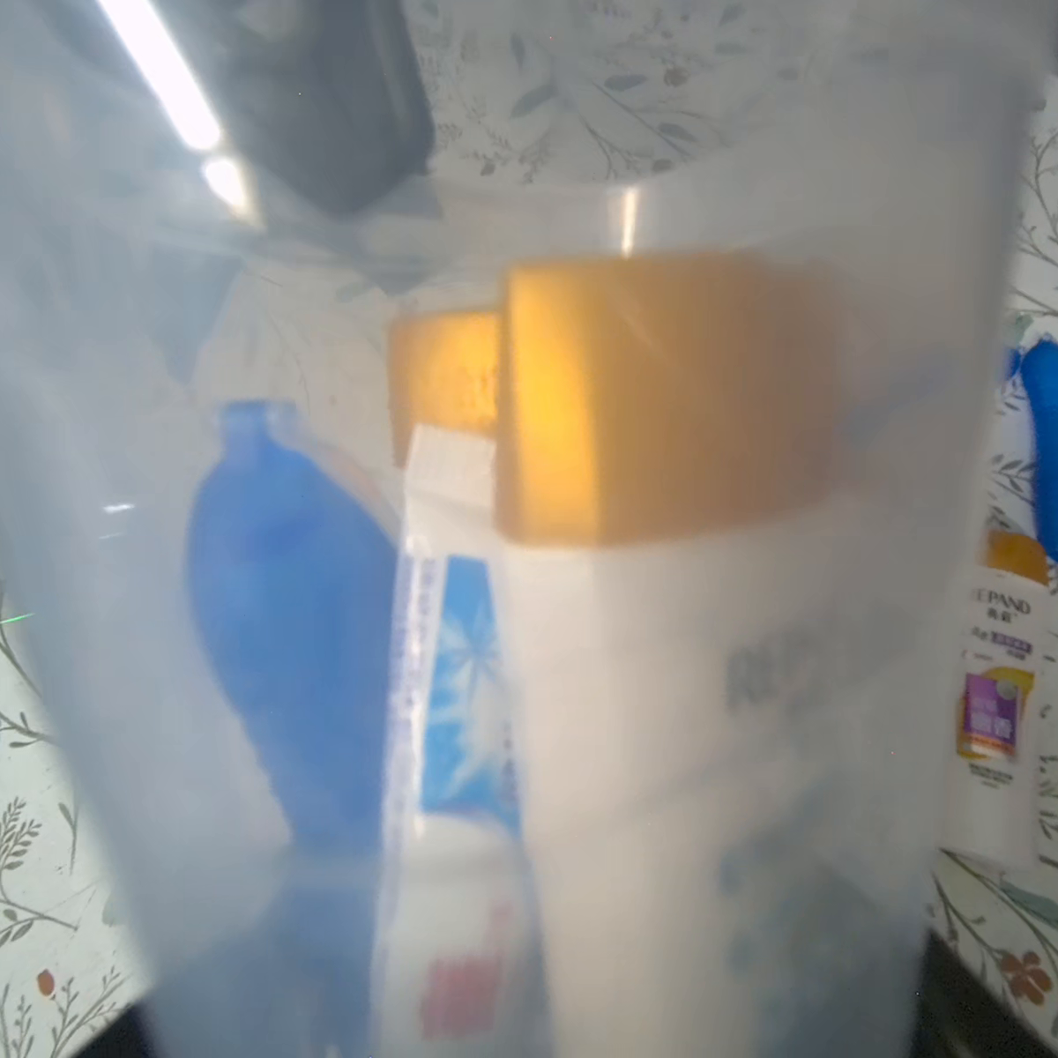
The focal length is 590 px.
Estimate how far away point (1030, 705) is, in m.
0.22
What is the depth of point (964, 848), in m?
0.21
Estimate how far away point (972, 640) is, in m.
0.23
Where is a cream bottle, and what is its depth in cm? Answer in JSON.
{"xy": [991, 828], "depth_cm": 20.7}
